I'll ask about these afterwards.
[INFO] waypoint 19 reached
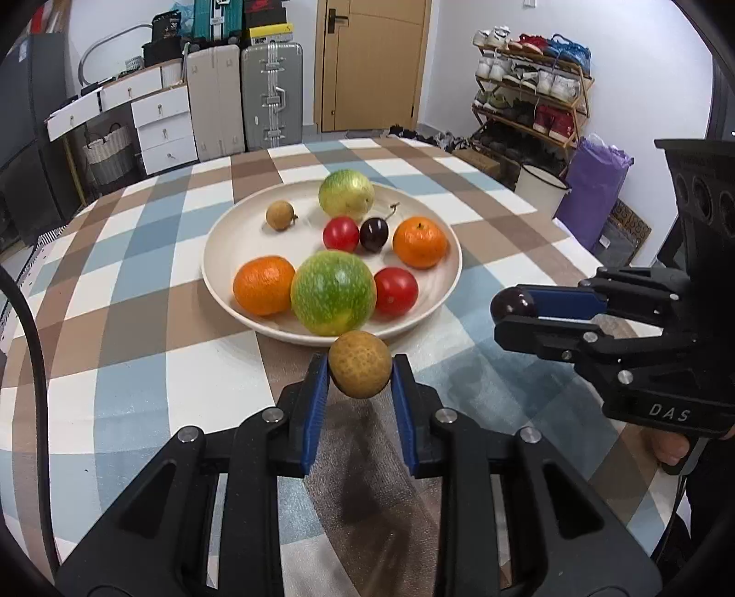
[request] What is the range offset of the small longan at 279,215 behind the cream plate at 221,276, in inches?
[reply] 2.3 in.
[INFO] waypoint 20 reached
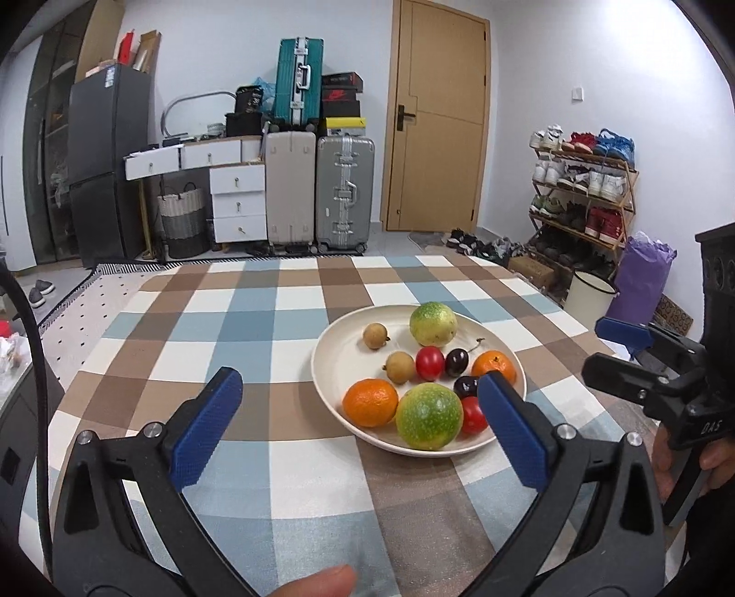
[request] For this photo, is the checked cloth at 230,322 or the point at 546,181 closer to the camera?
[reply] The checked cloth at 230,322.
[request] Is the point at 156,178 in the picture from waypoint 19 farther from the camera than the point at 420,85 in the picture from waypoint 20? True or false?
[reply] False.
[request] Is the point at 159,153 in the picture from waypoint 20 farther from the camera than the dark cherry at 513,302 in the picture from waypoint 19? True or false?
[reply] True.
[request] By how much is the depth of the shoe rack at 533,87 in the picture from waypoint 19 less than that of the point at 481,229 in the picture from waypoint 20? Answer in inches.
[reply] 74.0 in.
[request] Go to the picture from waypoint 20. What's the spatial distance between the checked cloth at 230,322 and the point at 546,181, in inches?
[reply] 84.2 in.
